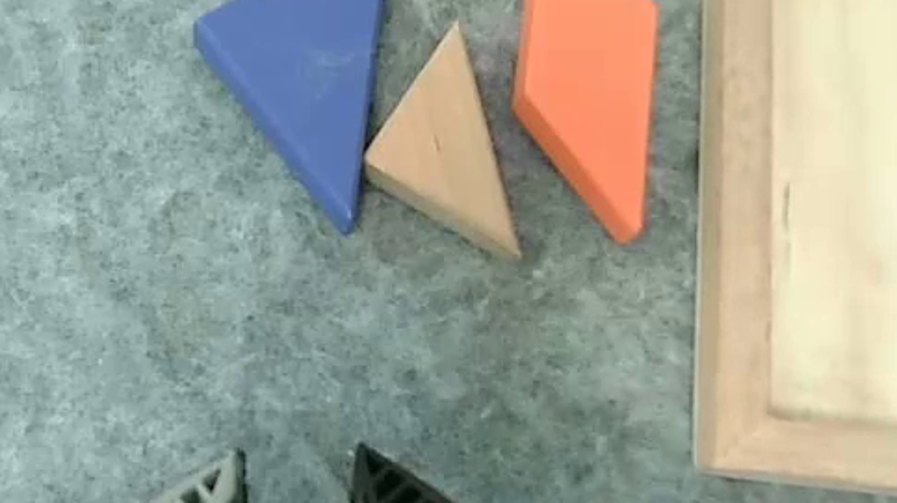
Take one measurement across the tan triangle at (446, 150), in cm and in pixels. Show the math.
Real size ≈ 2.4 cm
Opposite edges: (366, 172), (490, 139)
Apparent size = √((490 - 366)² + (172 - 139)²) = 128 px
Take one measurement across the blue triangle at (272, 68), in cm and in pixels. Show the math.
Real size ≈ 3.2 cm
Opposite edges: (207, 61), (373, 81)
Apparent size = √((373 - 207)² + (81 - 61)²) = 167 px
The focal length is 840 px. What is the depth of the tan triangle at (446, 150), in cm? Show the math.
Distance from the camera = focal length × real size / apparent size = 840 × 2.4 / 128 = 15.8 cm
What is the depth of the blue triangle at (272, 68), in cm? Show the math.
Distance from the camera = focal length × real size / apparent size = 840 × 3.2 / 167 = 16.1 cm
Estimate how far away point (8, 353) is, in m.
0.154
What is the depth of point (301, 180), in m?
0.158
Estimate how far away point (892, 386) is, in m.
0.154
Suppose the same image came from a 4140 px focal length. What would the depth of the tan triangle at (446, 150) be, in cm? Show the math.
Distance from the camera = focal length × real size / apparent size = 4140 × 2.4 / 128 = 77.6 cm
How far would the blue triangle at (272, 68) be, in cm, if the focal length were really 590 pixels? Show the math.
Distance from the camera = focal length × real size / apparent size = 590 × 3.2 / 167 = 11.3 cm
